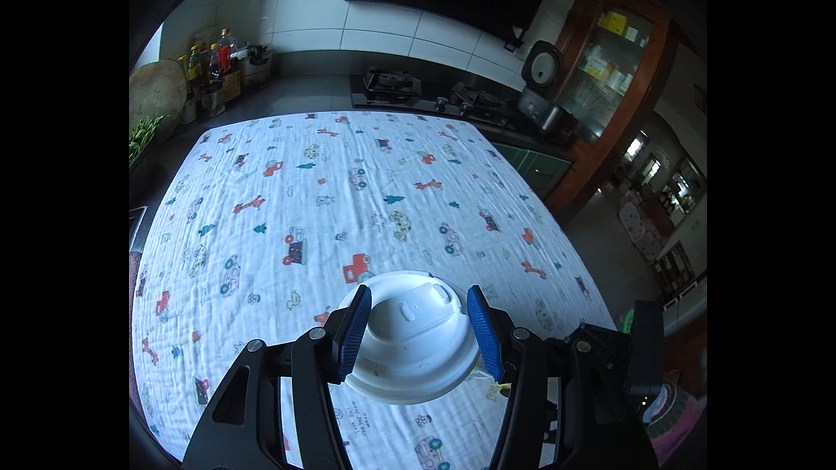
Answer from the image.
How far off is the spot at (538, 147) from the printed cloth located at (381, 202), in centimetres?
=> 82.3 centimetres
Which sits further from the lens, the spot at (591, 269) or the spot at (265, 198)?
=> The spot at (591, 269)
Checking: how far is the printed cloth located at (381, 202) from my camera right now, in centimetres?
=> 31.0 centimetres
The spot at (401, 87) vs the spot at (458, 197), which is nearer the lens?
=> The spot at (458, 197)
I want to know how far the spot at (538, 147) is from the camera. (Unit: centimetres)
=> 81.3 centimetres
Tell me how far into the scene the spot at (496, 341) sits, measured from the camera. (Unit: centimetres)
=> 7.0 centimetres
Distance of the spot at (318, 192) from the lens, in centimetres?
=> 29.0 centimetres
